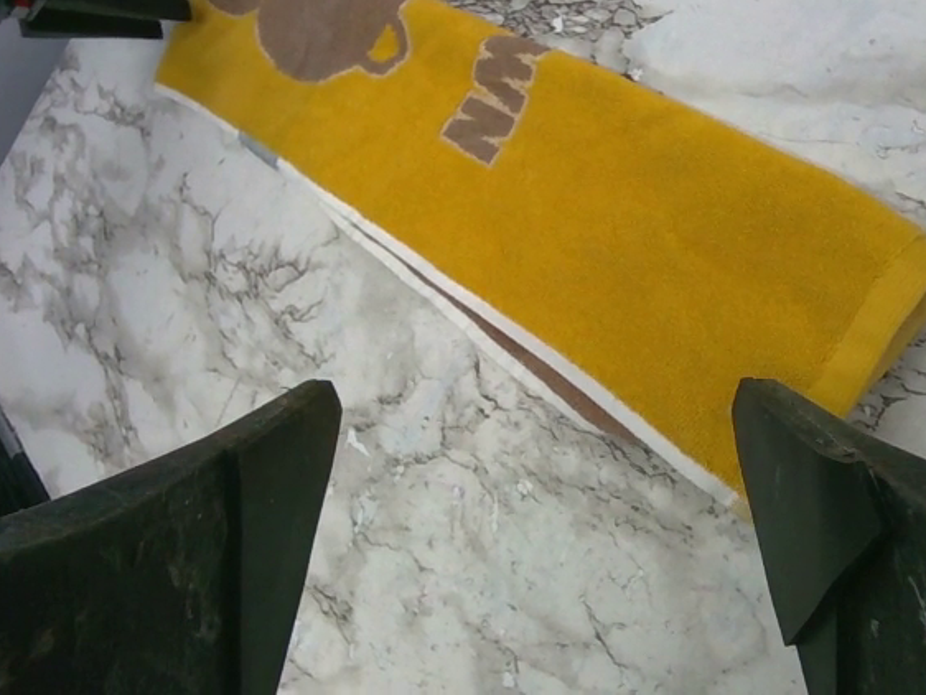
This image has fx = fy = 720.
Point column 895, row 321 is 17 millimetres above the table.
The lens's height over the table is 261 millimetres.
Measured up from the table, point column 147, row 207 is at 0 millimetres.
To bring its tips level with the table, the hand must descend 132 millimetres.
